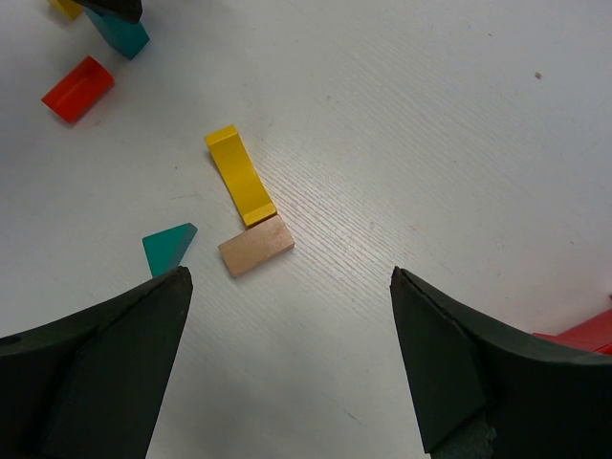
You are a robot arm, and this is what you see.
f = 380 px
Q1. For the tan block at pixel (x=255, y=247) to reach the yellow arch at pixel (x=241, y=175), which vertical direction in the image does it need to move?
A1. up

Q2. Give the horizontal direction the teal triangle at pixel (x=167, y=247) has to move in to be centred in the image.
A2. right

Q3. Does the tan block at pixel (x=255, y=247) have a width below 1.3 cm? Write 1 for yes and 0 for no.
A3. 0

